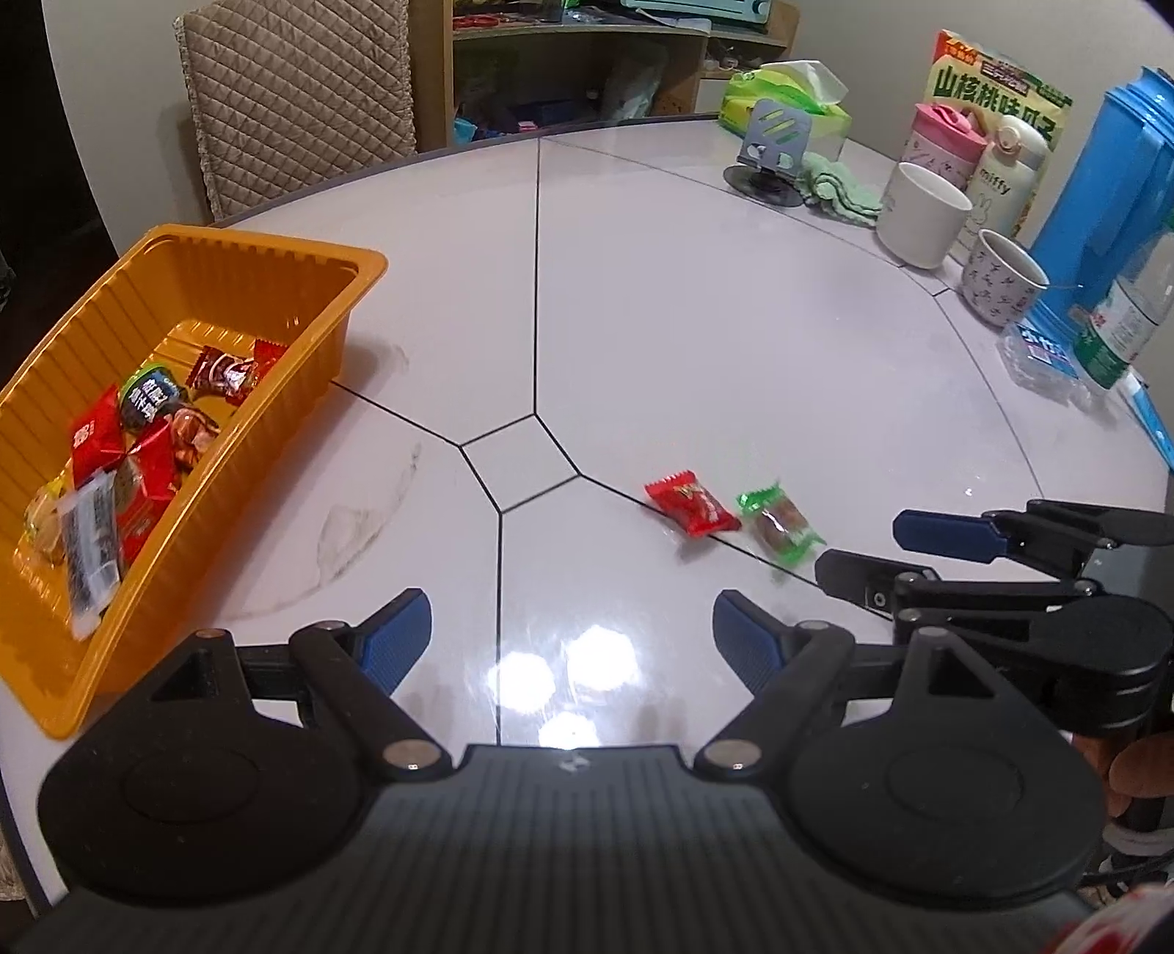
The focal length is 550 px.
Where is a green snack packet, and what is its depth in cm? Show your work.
Pixel: (784, 531)
Opposite edges: (758, 537), (796, 507)
Span in the image = sqrt((796 - 758)**2 + (537 - 507)**2) = 48 px
Actual span ~ 2.3 cm
Distance from the camera = focal length * actual span / span in the image = 550 * 2.3 / 48 = 26.4 cm
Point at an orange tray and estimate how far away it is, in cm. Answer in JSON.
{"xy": [189, 289], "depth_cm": 29.7}
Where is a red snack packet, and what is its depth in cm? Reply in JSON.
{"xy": [679, 494], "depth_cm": 25.0}
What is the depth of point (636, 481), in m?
0.274
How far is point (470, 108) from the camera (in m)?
1.103
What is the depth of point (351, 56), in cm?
73.5
